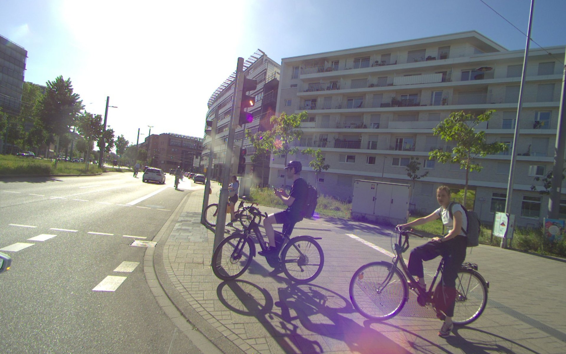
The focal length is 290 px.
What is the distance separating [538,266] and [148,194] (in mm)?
17072

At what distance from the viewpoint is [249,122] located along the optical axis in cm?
492

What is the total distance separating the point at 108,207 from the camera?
10077 millimetres

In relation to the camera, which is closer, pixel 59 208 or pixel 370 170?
pixel 59 208

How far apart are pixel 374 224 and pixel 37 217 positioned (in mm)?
11807

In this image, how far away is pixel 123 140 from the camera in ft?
171

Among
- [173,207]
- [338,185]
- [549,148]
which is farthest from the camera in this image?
[338,185]

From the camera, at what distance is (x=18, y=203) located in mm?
8323

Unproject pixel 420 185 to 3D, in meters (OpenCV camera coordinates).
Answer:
(17.28, 0.11, 36.95)

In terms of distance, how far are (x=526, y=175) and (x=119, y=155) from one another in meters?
59.7

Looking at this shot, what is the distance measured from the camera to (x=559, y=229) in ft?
35.9

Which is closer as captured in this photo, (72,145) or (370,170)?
(370,170)

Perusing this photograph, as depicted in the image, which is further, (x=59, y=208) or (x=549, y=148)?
(x=549, y=148)

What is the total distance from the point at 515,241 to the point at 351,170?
1184 inches

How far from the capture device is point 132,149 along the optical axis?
6303 centimetres

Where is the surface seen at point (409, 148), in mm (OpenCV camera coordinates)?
(16320, -4560, 37790)

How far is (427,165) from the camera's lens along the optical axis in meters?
36.5

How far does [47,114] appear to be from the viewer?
2050cm

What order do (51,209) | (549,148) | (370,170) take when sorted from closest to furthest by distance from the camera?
1. (51,209)
2. (549,148)
3. (370,170)

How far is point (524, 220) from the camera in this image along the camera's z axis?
31.3m

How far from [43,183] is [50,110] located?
8458 millimetres

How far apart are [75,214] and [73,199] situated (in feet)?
10.8

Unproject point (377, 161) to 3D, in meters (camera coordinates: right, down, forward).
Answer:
(12.63, -3.08, 39.43)
